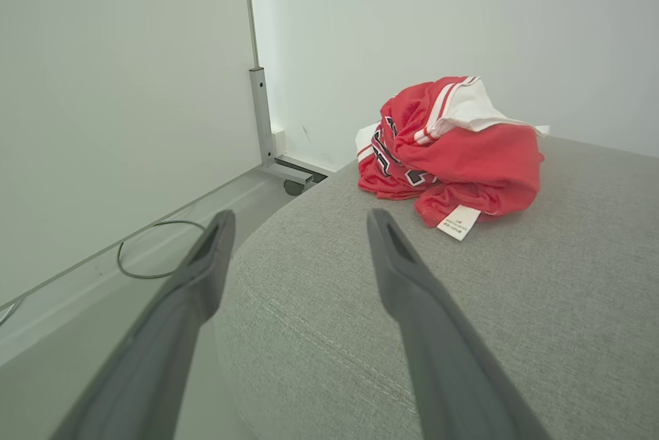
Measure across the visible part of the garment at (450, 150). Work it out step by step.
Real size ≈ 18.4 cm
Edges: (358, 156), (536, 145)
Apparent size = √((536 − 358)² + (156 − 145)²) = 178 px
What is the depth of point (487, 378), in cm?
5.7
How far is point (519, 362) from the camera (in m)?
0.208
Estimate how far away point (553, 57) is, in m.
0.585
